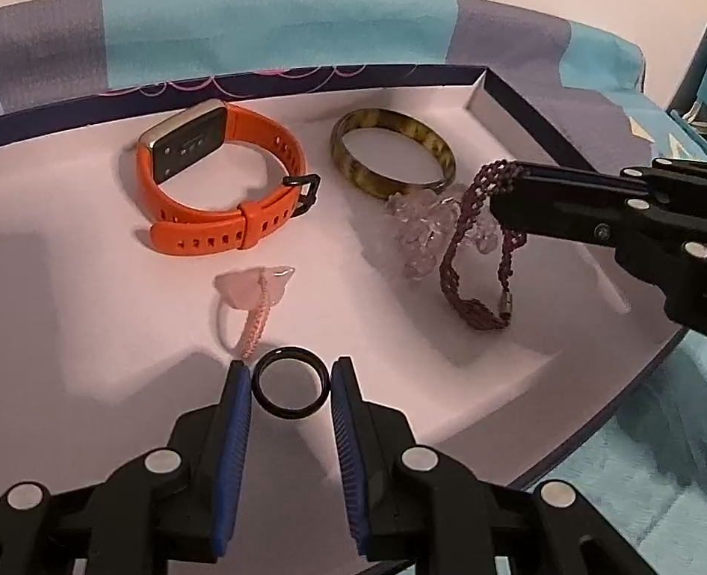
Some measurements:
<question>Is the surface at (292, 544) located more distant from the camera compared to the soft patterned cloth @ (284, 21)?</question>
<answer>no</answer>
<question>So how far away from us is the surface at (221, 525) in this picture? Reply in plain English.</question>
<answer>From where the picture was taken, the surface at (221, 525) is about 7.0 centimeters away.</answer>
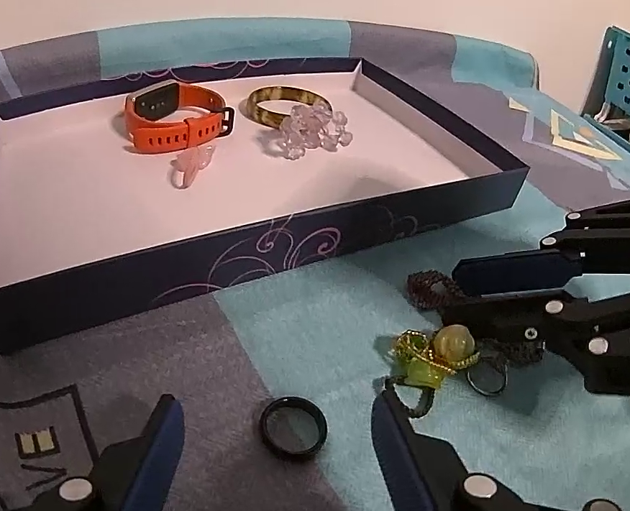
<question>Is the surface at (236, 123) located more distant from the camera compared to the surface at (540, 487)?</question>
<answer>yes</answer>
<question>So how far away from us is the surface at (141, 116) in this picture? Reply in plain English.</question>
<answer>From where the picture was taken, the surface at (141, 116) is about 26.2 centimeters away.</answer>
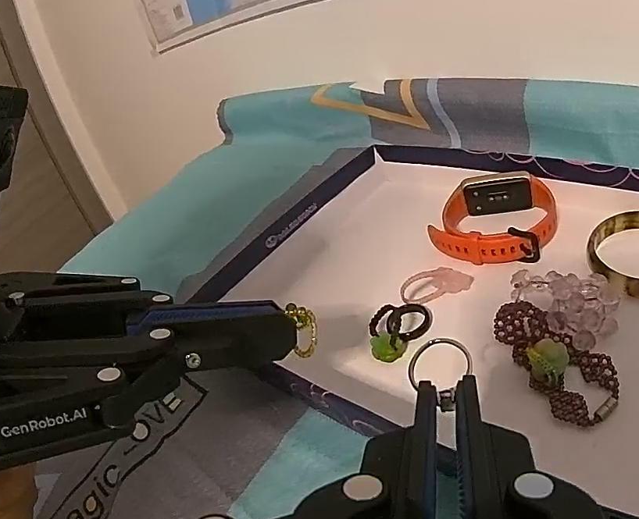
<question>Is the surface at (221, 441) located more distant from the camera compared to the surface at (101, 123)?</question>
<answer>no</answer>
<question>So how far away from us is the surface at (596, 229) in this picture? Reply in plain English.</question>
<answer>From where the picture was taken, the surface at (596, 229) is about 22.1 centimeters away.</answer>
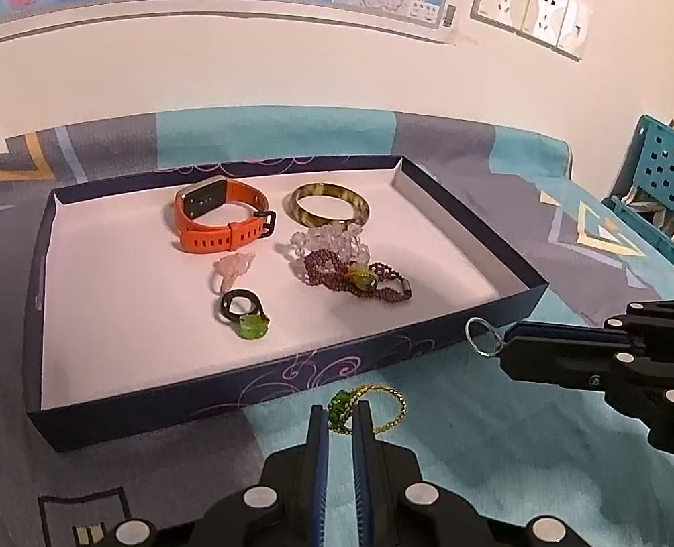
<question>Is the blue perforated chair @ (669, 179) located more distant from the camera compared to the dark blue tray @ (172, 407)?</question>
<answer>yes</answer>
<question>So how far away from us is the green stone @ (244, 314) in this picture? Reply in plain English.</question>
<answer>From where the picture was taken, the green stone @ (244, 314) is about 22.3 centimeters away.</answer>
